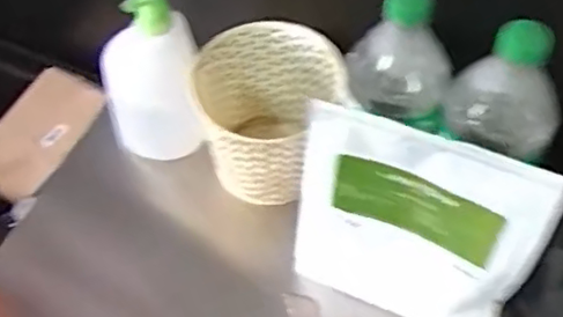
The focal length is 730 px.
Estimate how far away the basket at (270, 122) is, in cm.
72.5
